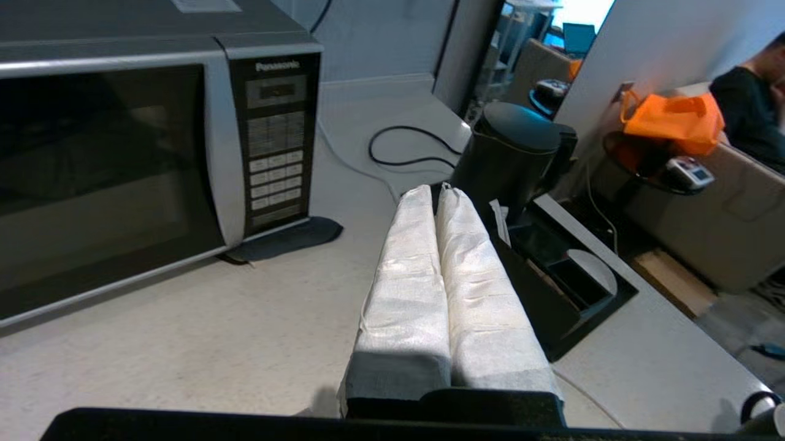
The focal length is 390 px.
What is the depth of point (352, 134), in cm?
83.0
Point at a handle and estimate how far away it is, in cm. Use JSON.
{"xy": [762, 397], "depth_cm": 51.7}
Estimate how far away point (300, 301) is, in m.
0.518
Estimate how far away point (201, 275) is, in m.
0.517
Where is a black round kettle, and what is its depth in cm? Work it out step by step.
Position in the image: (513, 164)
Opposite edges: (488, 219), (536, 113)
Apparent size = √((536 − 488)² + (219 − 113)²) = 116 px
Actual size ≈ 16.1 cm
Depth = focal length × actual size ÷ apparent size = 390 × 16.1 ÷ 116 = 54.1 cm
